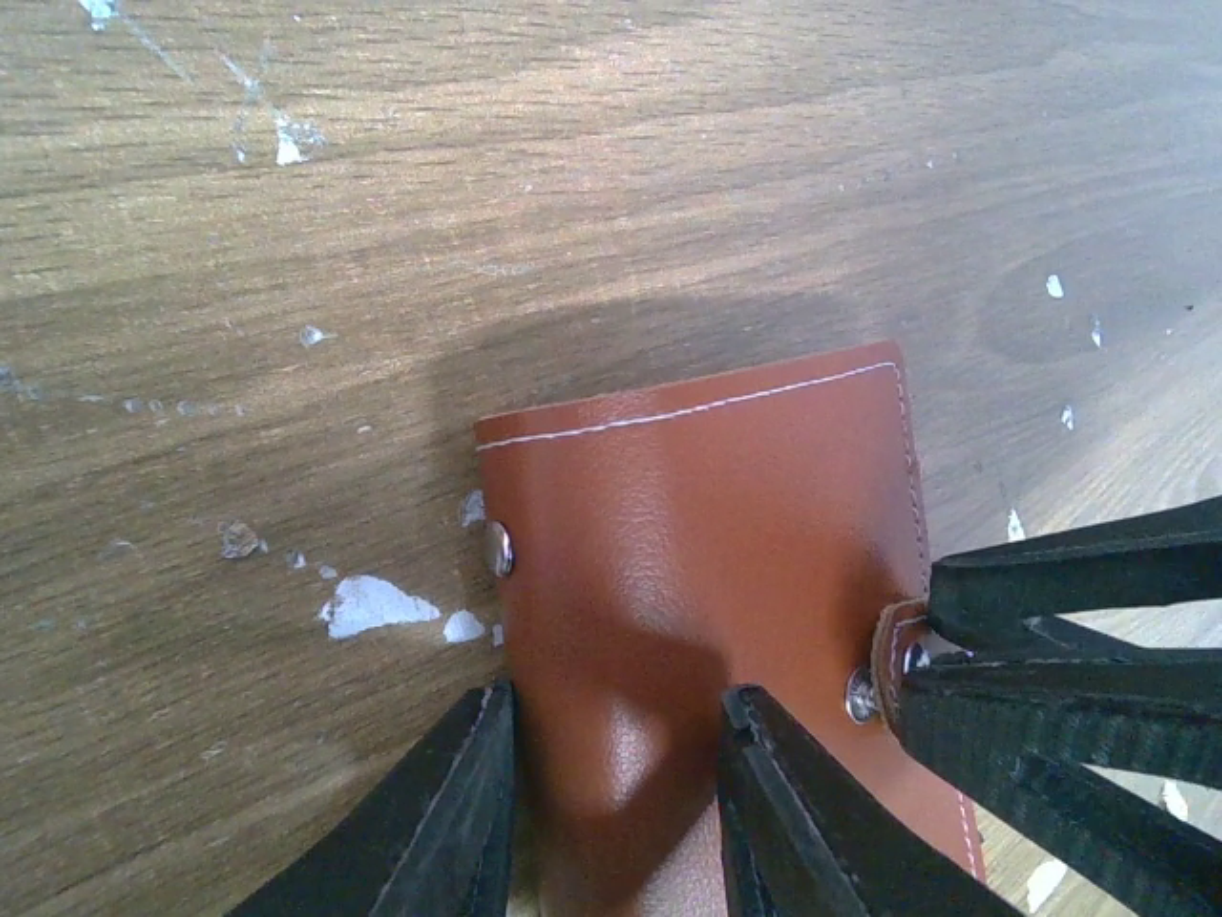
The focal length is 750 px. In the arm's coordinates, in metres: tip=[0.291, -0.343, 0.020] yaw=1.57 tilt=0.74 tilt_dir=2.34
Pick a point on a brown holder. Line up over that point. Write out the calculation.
Brown holder: pixel (718, 530)
Where the gripper would land: (614, 735)
Error right in the image ≈ 0.012 m
Error up in the image ≈ 0.025 m
Image right, in the arm's axes = (cos(yaw), sin(yaw)) = (cos(1.57), sin(1.57)) = (0.001, 1.000)
Image up, in the arm's axes = (-sin(yaw), cos(yaw)) = (-1.000, 0.001)
Move = error right × image right + error up × image up = 0.012 × (0.001, 1.000) + 0.025 × (-1.000, 0.001) = (-0.025, 0.012) m
New position = tip + move = (0.291, -0.343) + (-0.025, 0.012) = (0.266, -0.331) m
Distance to move = √((-0.025)² + 0.012²) = 0.028 m
Lined up before the move (within 0.02 m)? 0.028 ≥ 0.02, so no
